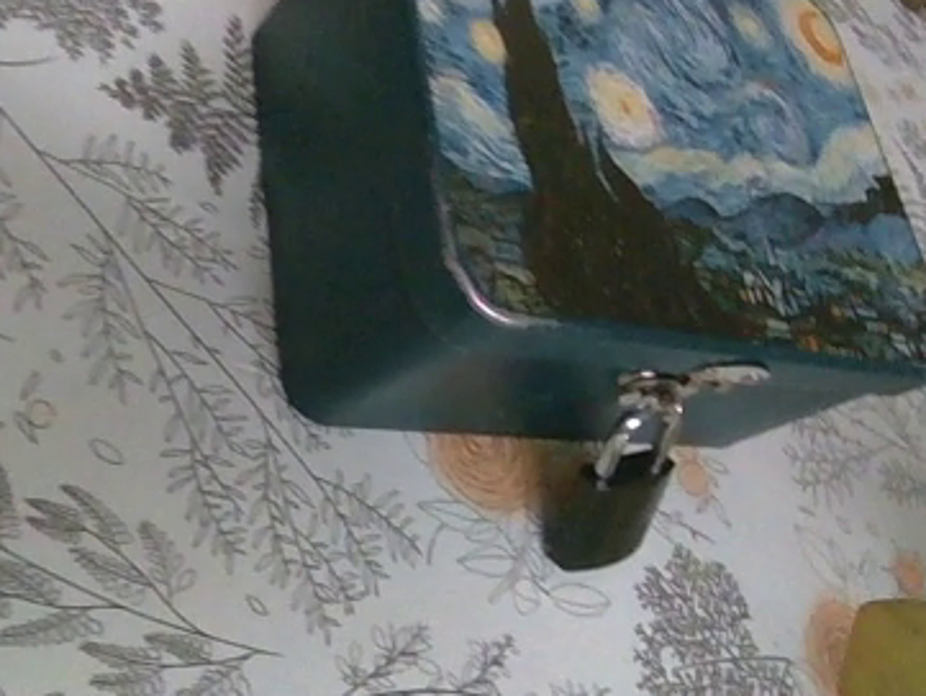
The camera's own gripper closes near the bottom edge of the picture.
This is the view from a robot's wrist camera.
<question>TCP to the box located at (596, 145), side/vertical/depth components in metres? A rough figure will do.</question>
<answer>0.06 right; 0.00 up; 0.15 forward</answer>
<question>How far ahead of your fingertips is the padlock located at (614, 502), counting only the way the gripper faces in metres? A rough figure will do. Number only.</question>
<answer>0.14</answer>
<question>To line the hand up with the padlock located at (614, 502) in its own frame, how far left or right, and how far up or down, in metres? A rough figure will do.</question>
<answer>0.07 right; 0.09 down</answer>
